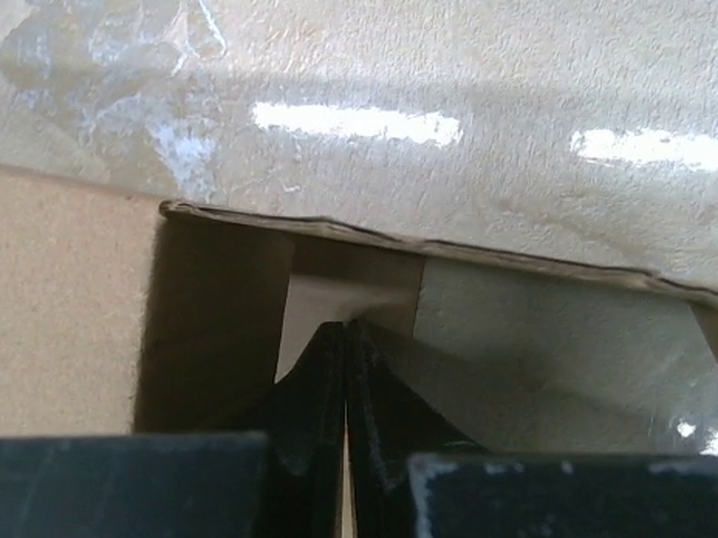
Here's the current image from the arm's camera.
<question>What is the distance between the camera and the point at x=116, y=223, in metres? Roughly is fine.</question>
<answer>0.08 metres.</answer>
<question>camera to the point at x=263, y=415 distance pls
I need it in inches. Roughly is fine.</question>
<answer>3 inches.</answer>
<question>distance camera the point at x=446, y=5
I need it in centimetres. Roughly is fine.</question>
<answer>14 centimetres.</answer>
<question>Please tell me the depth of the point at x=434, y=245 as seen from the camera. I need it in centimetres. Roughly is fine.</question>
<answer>14 centimetres.</answer>
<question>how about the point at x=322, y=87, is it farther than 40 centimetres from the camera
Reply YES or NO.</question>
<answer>NO.</answer>
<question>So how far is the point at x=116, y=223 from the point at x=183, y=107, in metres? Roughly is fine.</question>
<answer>0.11 metres.</answer>
